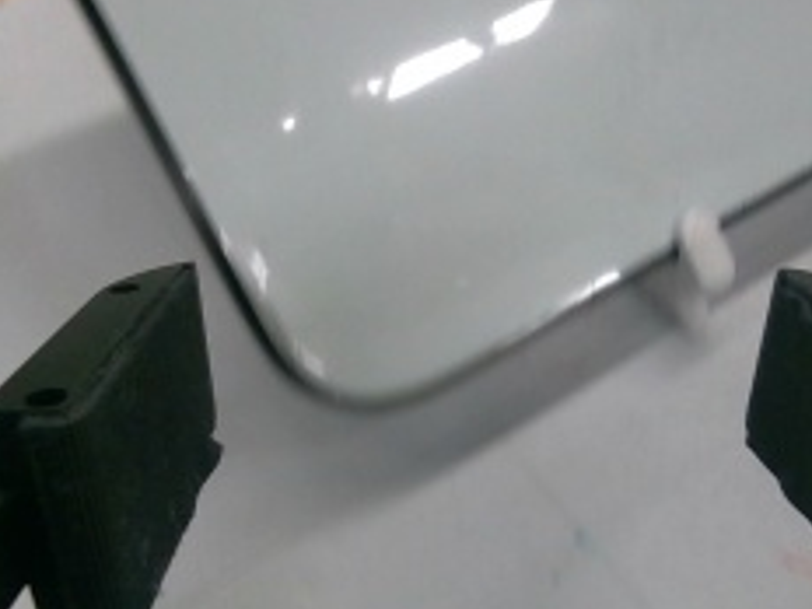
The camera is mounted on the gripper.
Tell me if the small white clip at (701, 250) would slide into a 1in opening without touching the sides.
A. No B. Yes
B. Yes
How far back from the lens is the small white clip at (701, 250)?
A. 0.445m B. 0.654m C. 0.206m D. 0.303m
C. 0.206m
